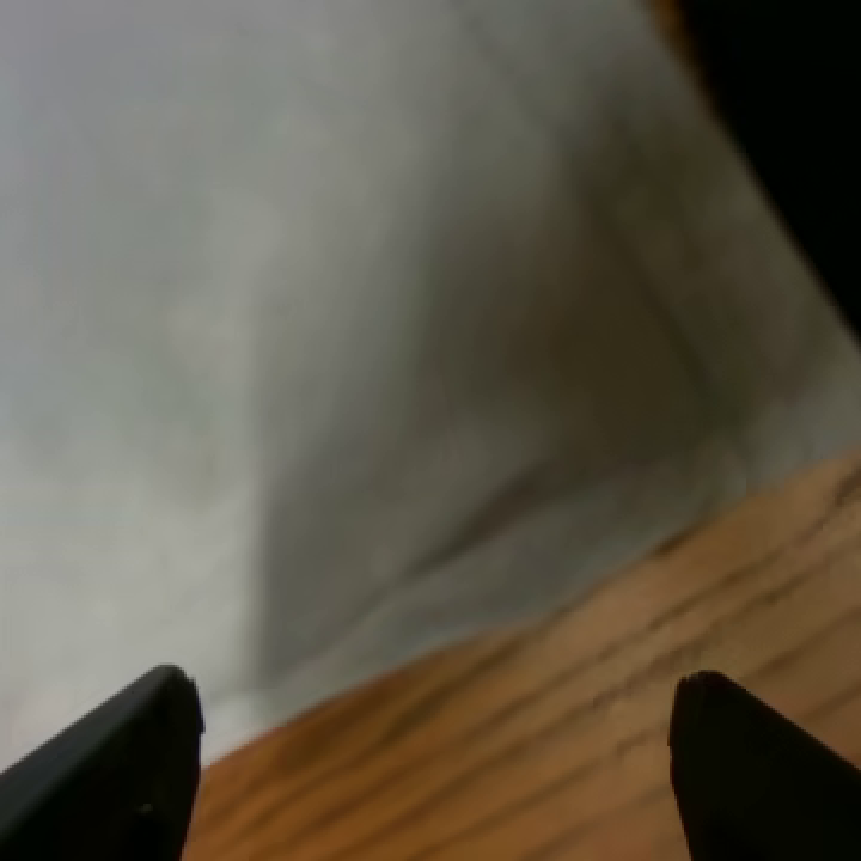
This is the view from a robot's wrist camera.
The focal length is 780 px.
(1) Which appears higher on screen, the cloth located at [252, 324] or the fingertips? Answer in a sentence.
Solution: The cloth located at [252, 324] is higher in the image.
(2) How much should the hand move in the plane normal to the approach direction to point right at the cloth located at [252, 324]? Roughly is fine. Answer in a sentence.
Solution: The sideways and vertical offset from the gripper's axis to the cloth located at [252, 324] is 3 cm to the left and 4 cm up.
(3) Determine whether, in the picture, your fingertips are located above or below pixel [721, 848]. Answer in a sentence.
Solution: In the picture, the fingertips are above pixel [721, 848].
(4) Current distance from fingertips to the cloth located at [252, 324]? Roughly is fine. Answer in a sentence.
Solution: Measured from the fingertips, the cloth located at [252, 324] is 6 cm away.
